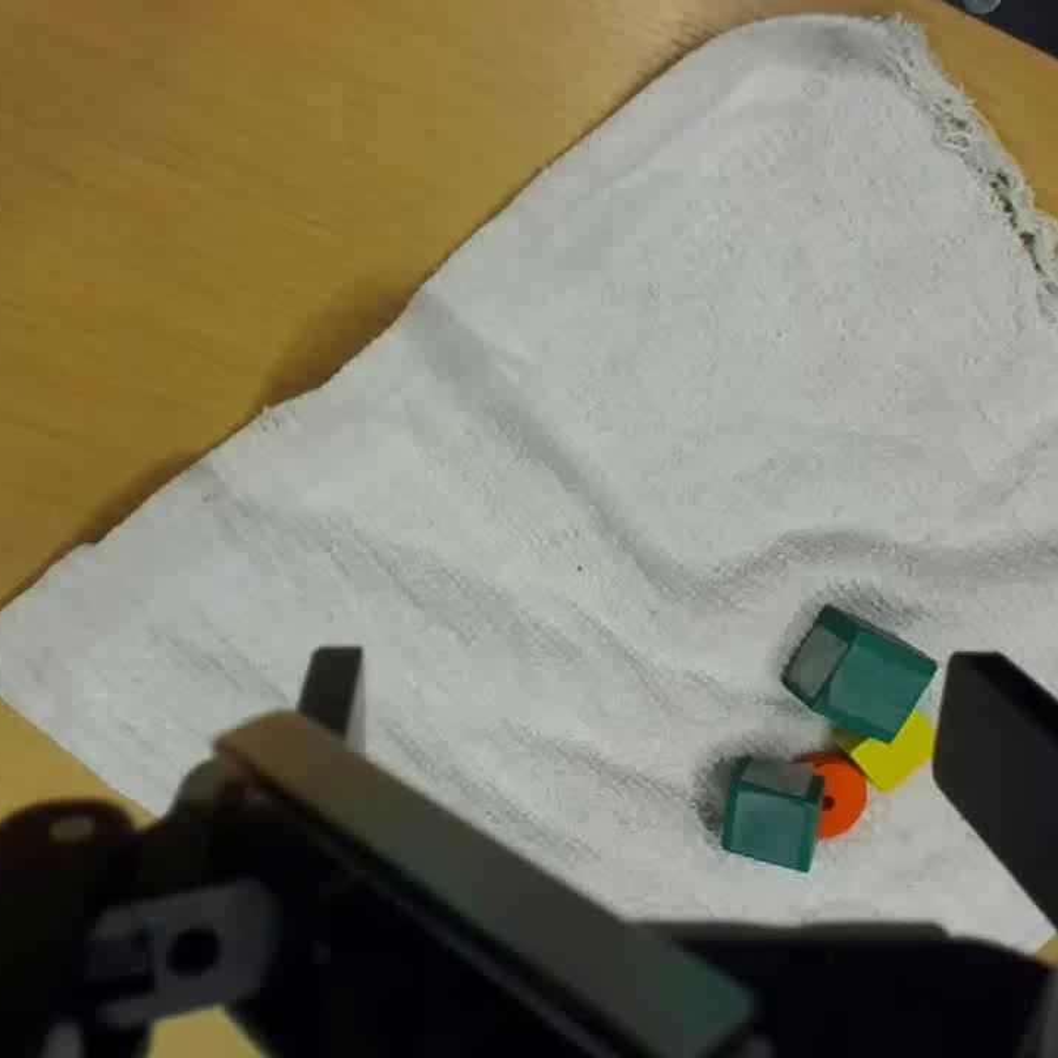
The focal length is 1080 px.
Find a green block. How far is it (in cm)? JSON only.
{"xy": [869, 676], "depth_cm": 40.5}
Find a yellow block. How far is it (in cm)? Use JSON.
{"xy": [892, 751], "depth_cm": 43.9}
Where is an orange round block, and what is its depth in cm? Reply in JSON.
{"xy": [839, 795], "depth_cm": 44.0}
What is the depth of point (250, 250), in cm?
35.8
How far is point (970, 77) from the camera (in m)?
0.371
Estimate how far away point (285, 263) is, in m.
0.361
